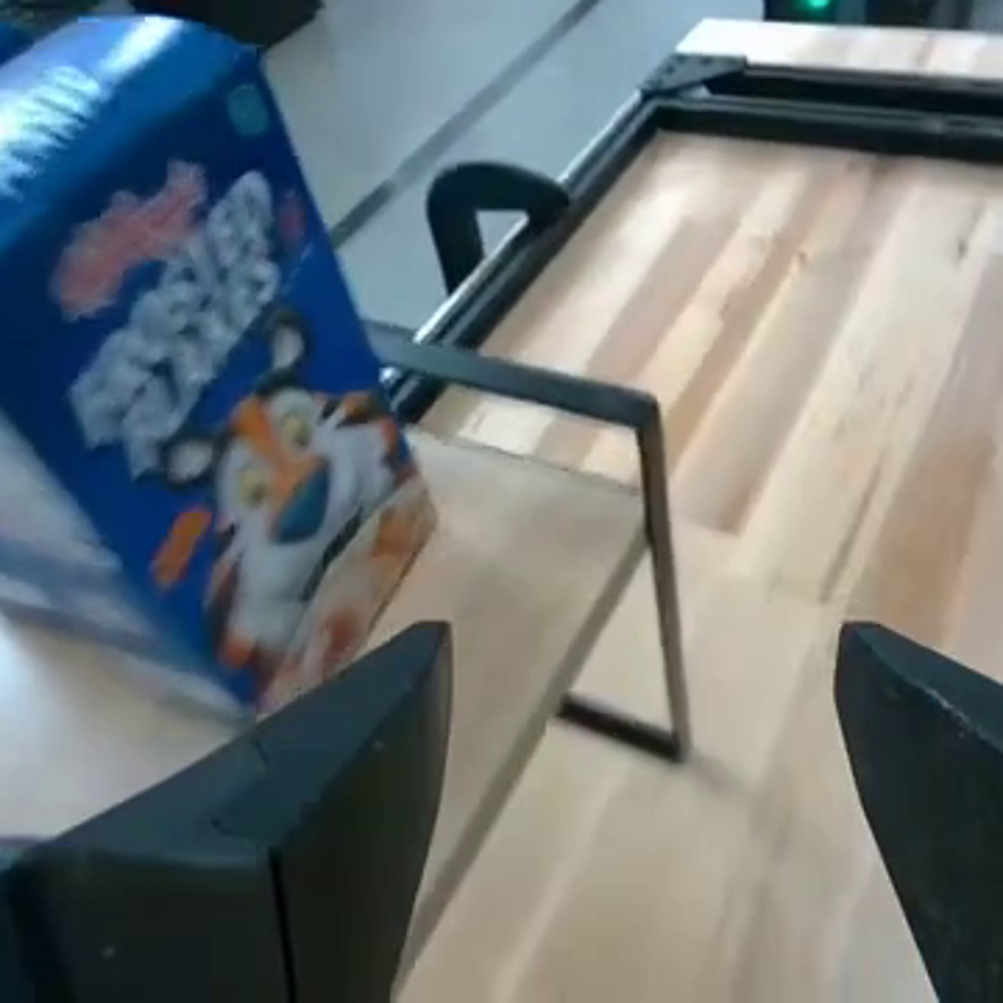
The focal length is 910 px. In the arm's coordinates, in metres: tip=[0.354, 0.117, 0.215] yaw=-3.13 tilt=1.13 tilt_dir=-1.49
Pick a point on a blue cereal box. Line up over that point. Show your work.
Blue cereal box: at (51, 282)
Where the gripper would land: below the picture
Offset right in the picture ~ -0.076 m
Offset up in the picture ~ 0.046 m
Picture right, in the arm's axes = (cos(yaw), sin(yaw)) = (cos(-3.13), sin(-3.13)) = (-1.000, -0.012)
Picture up, in the arm's axes = (-sin(yaw), cos(yaw)) = (0.012, -1.000)
Move = offset right * picture right + offset up * picture up = -0.076 * (-1.000, -0.012) + 0.046 * (0.012, -1.000) = (0.077, -0.045) m
New position = tip + move = (0.354, 0.117) + (0.077, -0.045) = (0.431, 0.072) m
Length of the move = sqrt(0.077**2 + (-0.045)**2) = 0.089 m
Lined up before moving (within 0.02 m)? 0.089 >= 0.02, so no
